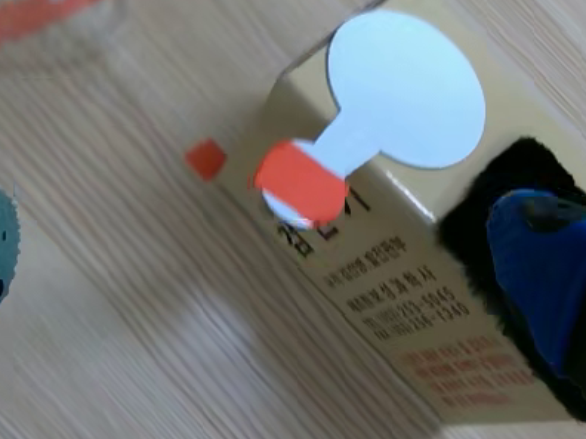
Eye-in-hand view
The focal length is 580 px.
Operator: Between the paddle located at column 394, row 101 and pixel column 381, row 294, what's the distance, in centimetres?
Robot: approximately 8.9 cm
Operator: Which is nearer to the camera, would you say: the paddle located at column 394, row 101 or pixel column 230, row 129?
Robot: the paddle located at column 394, row 101
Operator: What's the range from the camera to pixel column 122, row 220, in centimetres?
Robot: approximately 28.4 cm
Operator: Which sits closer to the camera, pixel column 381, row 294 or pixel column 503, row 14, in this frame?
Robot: pixel column 381, row 294
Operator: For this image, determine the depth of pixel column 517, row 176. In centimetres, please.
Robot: approximately 22.5 cm
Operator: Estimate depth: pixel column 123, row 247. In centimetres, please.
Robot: approximately 28.0 cm
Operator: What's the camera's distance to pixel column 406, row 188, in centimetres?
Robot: approximately 20.9 cm
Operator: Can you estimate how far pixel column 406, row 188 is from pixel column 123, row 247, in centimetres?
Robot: approximately 14.3 cm
